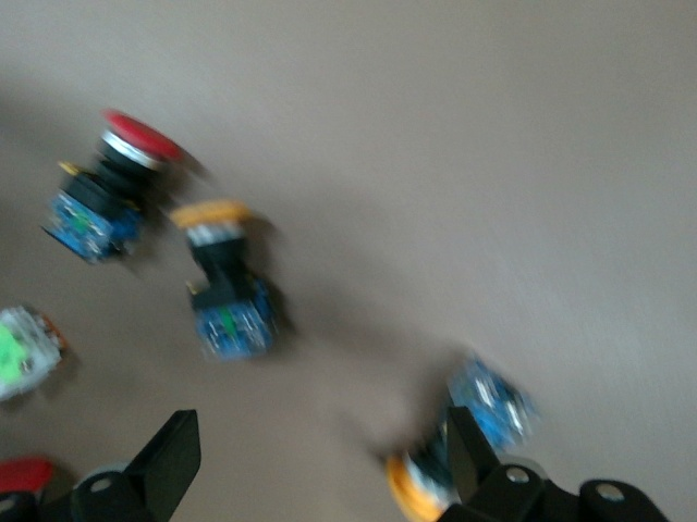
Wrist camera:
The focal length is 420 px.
Could you tell me how far apart the point at (491, 190) and the blurred yellow-capped button seen at (492, 407) really are? Give it in cm. 11 centimeters
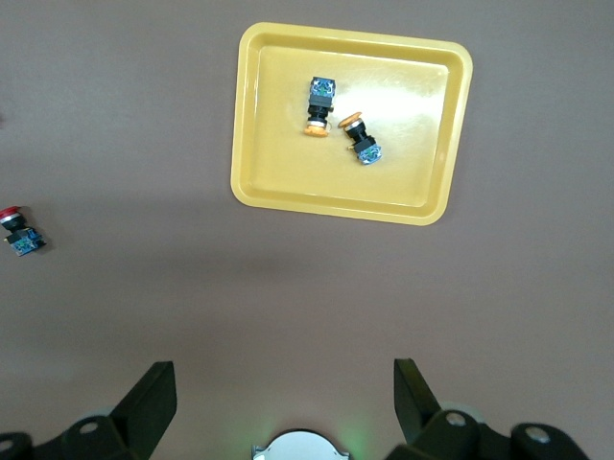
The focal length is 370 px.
Could you tell me how far apart the point at (358, 146) and the yellow tray seen at (413, 172) really are? Give it in cm. 10 centimeters
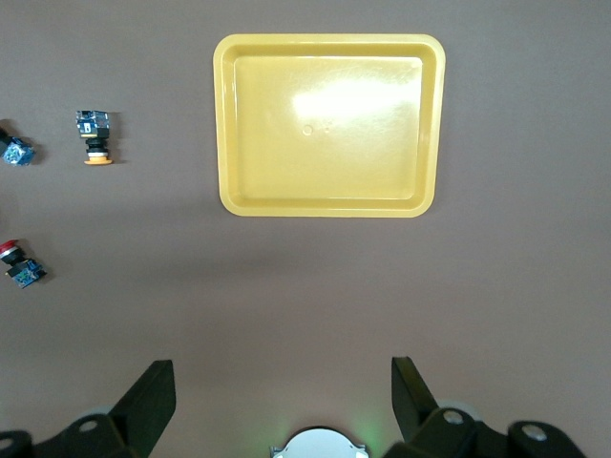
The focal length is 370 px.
Could you tell me how far apart the point at (439, 434) and the point at (494, 310) really are? Give it in cm. 62 centimeters
